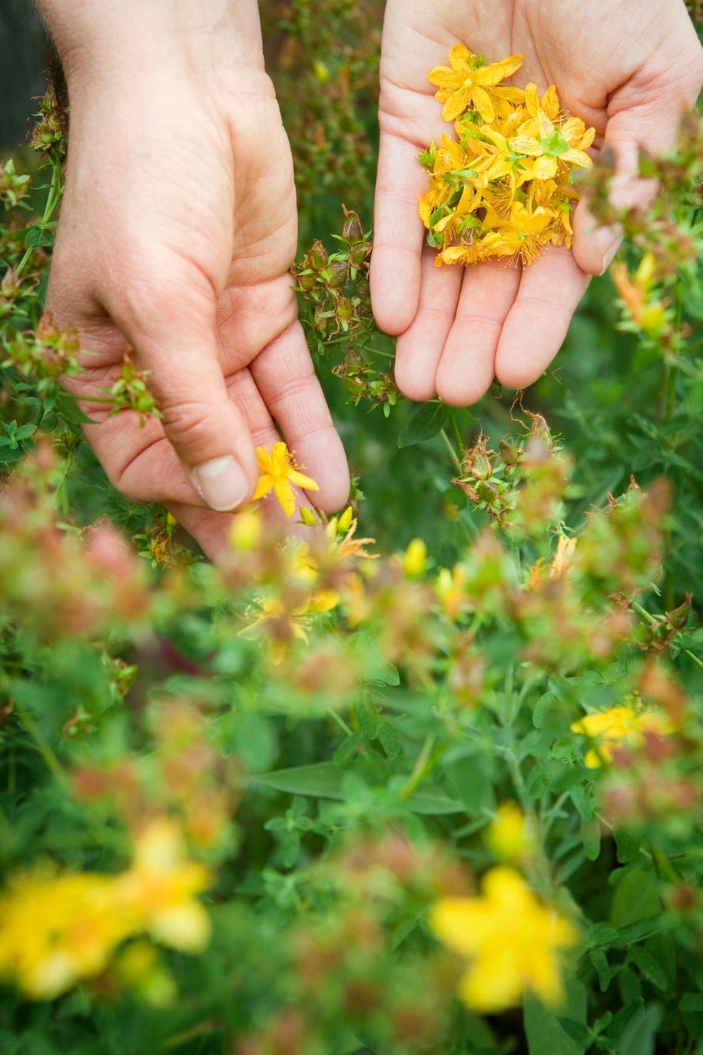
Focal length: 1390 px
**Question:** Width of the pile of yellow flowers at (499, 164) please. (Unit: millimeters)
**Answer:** Around 59 millimetres.

